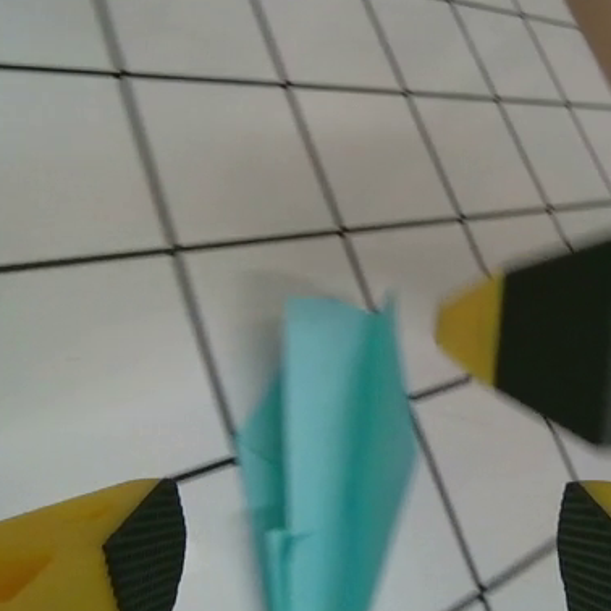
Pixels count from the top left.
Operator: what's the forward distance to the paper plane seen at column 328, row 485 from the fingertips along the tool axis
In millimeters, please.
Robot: 134 mm.
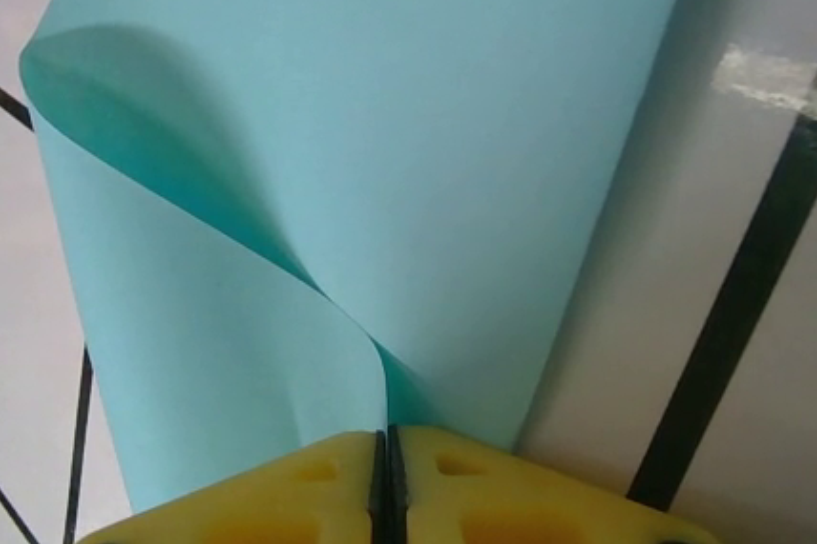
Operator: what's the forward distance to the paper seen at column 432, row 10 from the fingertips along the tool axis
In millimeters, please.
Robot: 15 mm.
